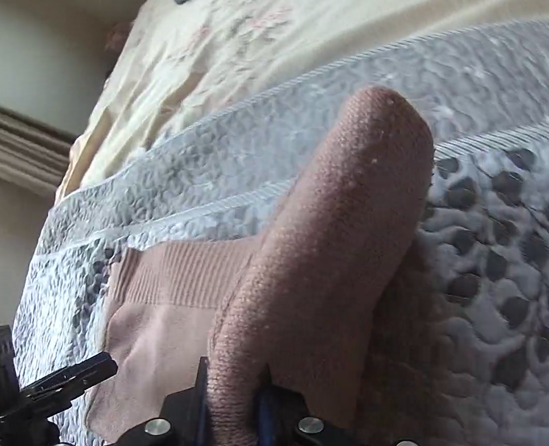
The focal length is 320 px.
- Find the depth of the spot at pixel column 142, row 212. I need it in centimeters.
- Around 49.2 centimeters.
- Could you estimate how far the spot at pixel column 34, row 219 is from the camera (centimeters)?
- The spot at pixel column 34, row 219 sits about 119.6 centimeters away.
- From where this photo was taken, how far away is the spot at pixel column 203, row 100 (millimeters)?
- It's roughly 497 millimeters from the lens.
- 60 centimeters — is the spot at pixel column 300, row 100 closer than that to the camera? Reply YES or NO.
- YES
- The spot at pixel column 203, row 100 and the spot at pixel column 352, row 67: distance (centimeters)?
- I'd say 25.6 centimeters.
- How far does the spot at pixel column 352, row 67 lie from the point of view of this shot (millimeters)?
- It's 347 millimeters away.
